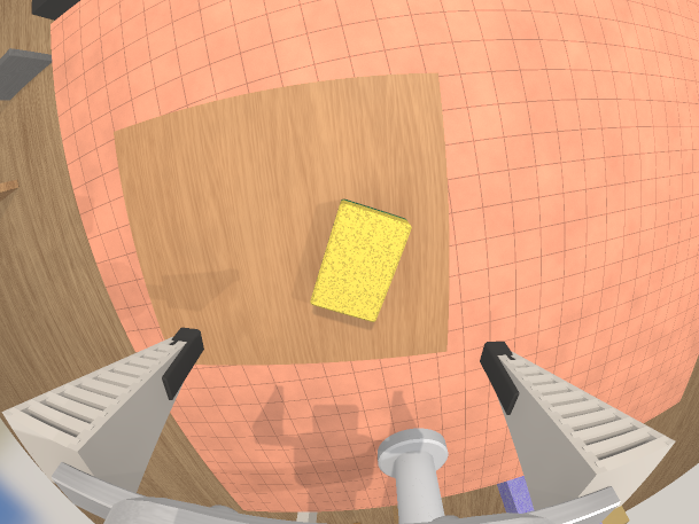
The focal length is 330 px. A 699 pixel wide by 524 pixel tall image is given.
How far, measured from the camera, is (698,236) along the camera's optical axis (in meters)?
0.276

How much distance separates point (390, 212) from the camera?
280 millimetres

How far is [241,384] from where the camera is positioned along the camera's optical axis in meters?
0.348

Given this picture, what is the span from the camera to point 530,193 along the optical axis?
0.888ft

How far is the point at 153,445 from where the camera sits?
75 mm

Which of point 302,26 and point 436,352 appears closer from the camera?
point 302,26

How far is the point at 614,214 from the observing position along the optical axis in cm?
27.3

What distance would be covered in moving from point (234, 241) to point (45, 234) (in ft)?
5.970

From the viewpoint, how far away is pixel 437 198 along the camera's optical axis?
0.275 m

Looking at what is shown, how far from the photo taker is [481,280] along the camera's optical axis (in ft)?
0.984

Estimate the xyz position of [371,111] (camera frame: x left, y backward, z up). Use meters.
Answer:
(-0.018, -0.251, 0.122)

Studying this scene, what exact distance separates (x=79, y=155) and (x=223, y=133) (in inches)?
7.06

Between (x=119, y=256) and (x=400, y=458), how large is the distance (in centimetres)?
39.6

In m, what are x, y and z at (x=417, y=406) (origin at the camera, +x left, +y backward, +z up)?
(-0.078, -0.354, -0.166)

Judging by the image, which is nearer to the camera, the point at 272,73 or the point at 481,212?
the point at 272,73

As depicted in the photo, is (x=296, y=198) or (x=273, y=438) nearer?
(x=296, y=198)

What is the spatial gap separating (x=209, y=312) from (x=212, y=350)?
4.8 cm
